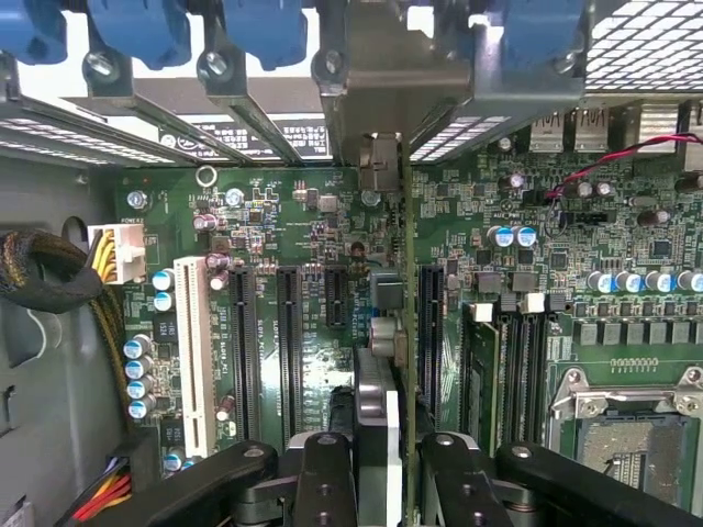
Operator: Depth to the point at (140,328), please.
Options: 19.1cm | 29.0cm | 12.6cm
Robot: 19.1cm
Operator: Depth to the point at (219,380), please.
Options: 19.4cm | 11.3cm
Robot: 19.4cm
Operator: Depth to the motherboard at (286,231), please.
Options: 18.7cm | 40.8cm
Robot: 18.7cm
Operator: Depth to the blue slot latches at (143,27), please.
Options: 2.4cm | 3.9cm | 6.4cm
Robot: 6.4cm
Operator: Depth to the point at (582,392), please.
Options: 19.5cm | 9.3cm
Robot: 19.5cm
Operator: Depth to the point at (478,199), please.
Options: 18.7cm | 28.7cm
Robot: 18.7cm
